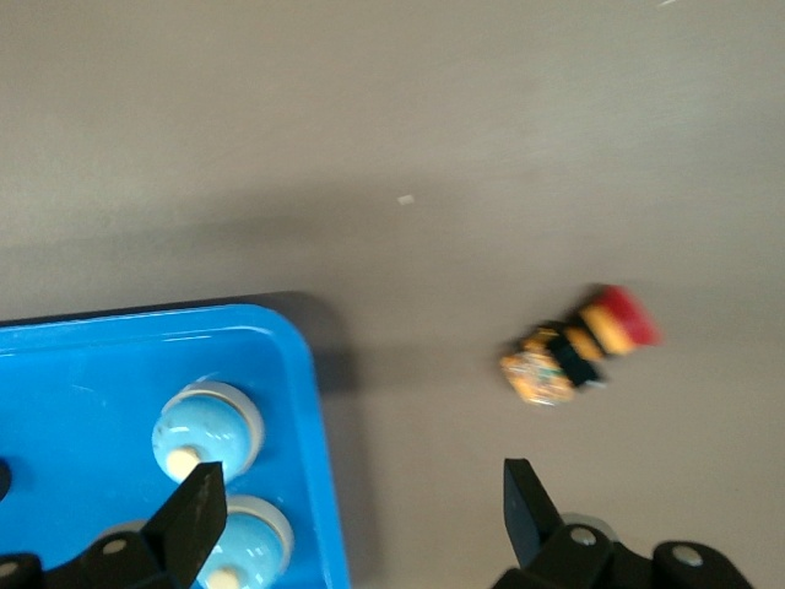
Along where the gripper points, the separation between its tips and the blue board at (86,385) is 14.6 cm.
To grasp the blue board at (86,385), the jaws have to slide left.
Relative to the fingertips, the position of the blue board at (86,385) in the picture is higher.
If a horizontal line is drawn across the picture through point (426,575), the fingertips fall above it.
